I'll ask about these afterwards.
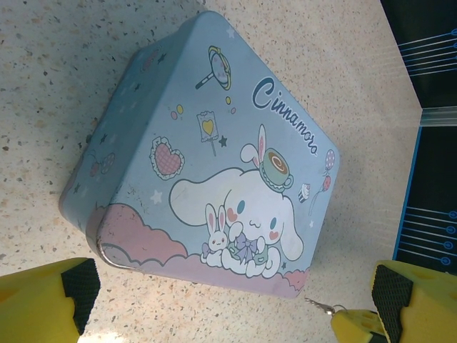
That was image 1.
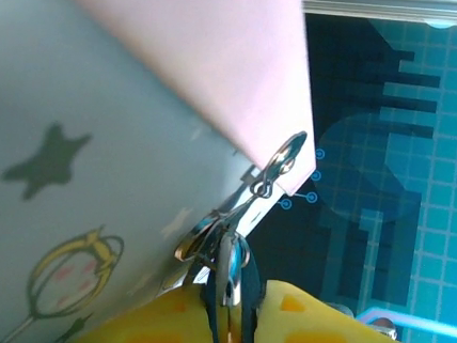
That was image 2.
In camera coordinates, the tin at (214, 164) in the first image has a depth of 0.145 meters.
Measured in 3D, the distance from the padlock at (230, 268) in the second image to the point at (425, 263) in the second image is 0.649 meters.
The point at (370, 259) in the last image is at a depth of 0.655 meters.
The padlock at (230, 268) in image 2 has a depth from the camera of 0.075 meters.
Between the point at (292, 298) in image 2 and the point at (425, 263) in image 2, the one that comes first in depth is the point at (292, 298) in image 2.
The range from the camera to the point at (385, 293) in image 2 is 0.643 meters.
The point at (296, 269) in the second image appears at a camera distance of 0.677 meters.
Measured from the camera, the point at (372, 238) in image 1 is 0.540 meters away.
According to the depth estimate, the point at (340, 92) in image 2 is 0.706 meters from the camera.
